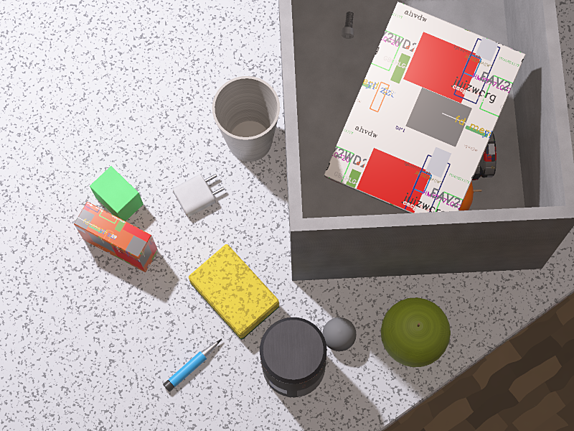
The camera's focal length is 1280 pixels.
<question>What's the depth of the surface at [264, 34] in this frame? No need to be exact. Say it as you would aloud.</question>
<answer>One hundred sixty-three centimetres</answer>
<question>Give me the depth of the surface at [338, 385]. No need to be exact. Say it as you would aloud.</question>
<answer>One hundred fifty centimetres</answer>
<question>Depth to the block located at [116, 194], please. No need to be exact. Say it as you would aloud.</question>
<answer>One hundred fifty-two centimetres</answer>
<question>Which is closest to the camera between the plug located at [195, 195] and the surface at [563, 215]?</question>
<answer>The surface at [563, 215]</answer>
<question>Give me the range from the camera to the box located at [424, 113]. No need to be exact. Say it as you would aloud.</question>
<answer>One hundred forty-one centimetres</answer>
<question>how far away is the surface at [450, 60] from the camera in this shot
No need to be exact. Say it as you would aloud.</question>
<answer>One hundred forty centimetres</answer>
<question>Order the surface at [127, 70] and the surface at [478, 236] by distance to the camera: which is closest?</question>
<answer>The surface at [478, 236]</answer>
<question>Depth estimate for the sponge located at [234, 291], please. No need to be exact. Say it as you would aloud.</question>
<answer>One hundred fifty centimetres</answer>
